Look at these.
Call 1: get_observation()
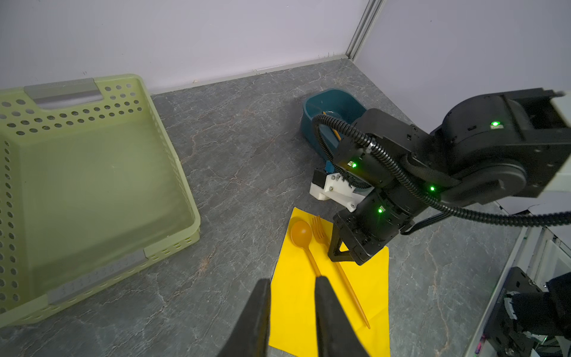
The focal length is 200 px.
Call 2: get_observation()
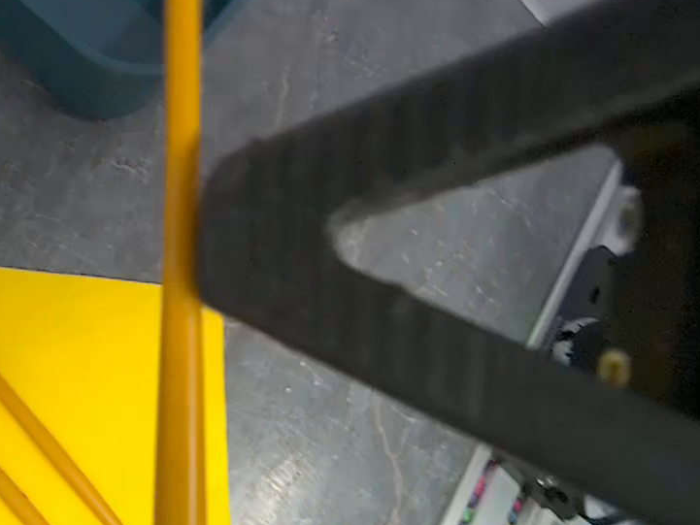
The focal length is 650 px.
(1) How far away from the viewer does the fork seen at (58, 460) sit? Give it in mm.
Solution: Around 295 mm
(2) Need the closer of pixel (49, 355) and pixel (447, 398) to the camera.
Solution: Pixel (447, 398)
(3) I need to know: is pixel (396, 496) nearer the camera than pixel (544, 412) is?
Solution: No
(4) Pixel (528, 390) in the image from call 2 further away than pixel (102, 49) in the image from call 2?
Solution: No
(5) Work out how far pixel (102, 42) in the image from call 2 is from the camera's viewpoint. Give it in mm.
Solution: Around 383 mm
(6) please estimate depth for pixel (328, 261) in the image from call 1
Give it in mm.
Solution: Around 355 mm
